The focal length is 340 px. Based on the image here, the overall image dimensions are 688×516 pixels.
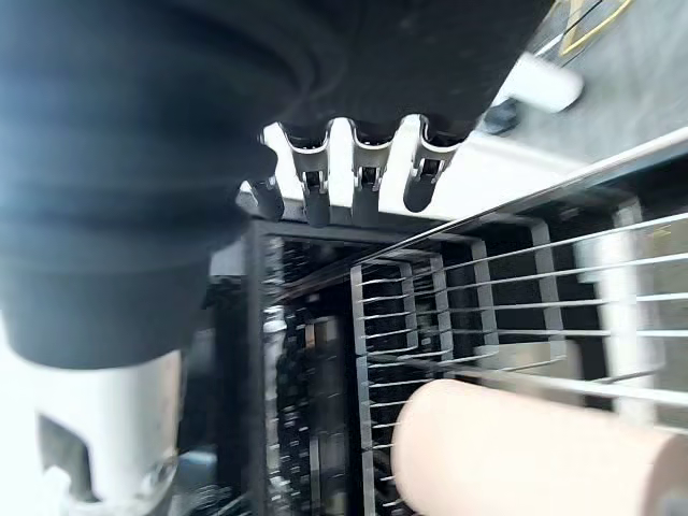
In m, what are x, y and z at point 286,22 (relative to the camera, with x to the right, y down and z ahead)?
(-0.006, -0.036, 0.048)

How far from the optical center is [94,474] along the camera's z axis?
0.361 ft

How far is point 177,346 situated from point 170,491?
0.223 feet

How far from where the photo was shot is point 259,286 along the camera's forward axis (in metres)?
0.292

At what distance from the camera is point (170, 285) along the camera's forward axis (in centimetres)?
7.3

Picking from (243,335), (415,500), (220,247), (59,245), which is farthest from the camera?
(243,335)

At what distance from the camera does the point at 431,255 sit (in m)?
0.350

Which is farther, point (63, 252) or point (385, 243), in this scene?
point (385, 243)

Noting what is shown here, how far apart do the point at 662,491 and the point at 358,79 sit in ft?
0.586

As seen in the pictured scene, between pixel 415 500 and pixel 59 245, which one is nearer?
pixel 59 245

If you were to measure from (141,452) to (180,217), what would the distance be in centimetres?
9.4

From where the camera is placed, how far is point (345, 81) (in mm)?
69

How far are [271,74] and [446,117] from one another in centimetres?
5.5

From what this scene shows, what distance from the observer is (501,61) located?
6.4 centimetres

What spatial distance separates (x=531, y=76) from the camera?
23.96 inches

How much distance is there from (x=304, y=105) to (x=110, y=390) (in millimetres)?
96

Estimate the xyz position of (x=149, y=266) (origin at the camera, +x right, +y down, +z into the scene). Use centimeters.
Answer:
(-3.3, -0.2, 6.3)

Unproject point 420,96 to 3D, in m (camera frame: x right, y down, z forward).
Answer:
(0.022, -0.042, 0.080)

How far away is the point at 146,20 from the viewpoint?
0.126ft

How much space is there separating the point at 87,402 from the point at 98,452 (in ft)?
0.064

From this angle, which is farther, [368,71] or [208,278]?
[208,278]

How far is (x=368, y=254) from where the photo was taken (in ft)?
1.174

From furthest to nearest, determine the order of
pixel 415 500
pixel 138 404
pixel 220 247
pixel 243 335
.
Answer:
pixel 243 335
pixel 415 500
pixel 138 404
pixel 220 247
